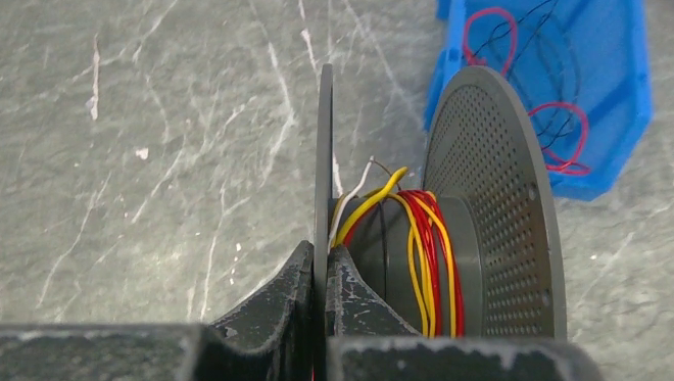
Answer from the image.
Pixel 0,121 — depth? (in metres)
Somewhere near 0.443 metres.
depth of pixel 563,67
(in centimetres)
About 44.3 centimetres.
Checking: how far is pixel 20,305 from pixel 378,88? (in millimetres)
Best guess: 383 millimetres.
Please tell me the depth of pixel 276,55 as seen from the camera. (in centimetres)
Roughly 46.6 centimetres.
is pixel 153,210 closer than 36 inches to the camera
Yes
